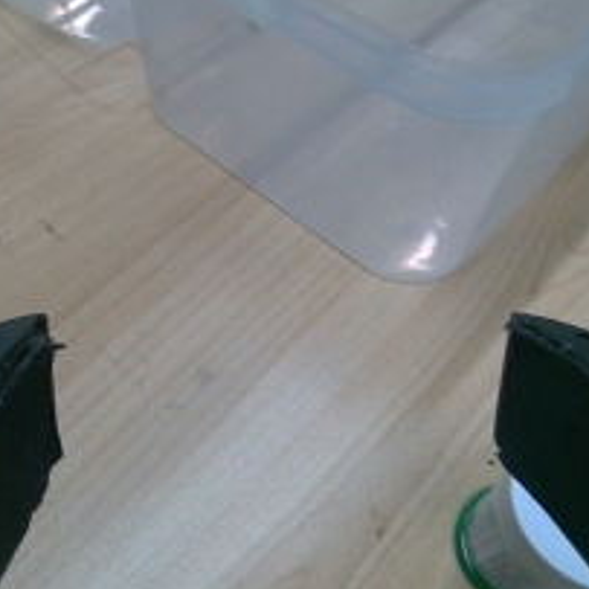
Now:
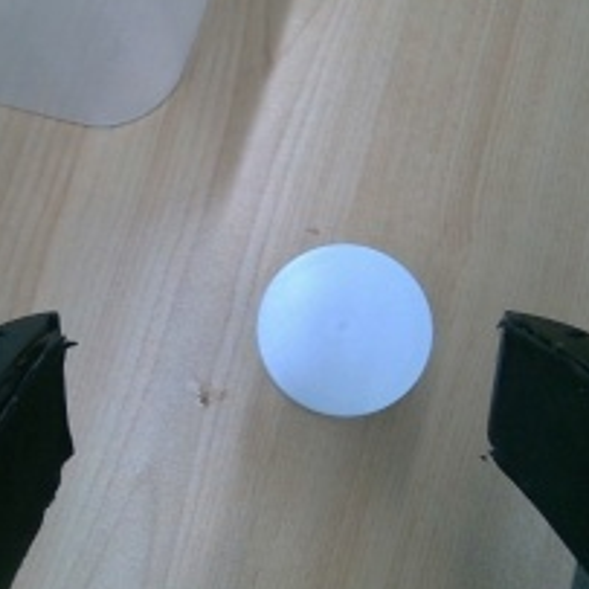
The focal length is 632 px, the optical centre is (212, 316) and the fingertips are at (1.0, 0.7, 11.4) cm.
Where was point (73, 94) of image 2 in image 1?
[365, 240]
